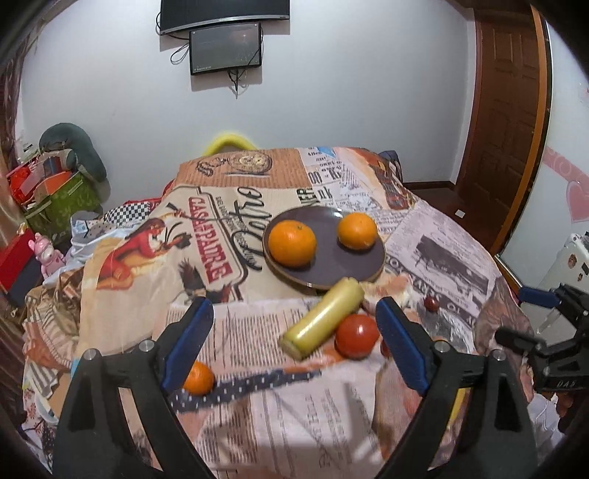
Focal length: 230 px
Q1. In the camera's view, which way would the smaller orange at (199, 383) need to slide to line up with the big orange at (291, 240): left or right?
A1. right

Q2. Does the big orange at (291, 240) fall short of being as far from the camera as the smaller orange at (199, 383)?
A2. no

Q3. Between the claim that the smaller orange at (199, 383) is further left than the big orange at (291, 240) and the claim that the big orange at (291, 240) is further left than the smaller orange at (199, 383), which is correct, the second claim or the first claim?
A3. the first claim

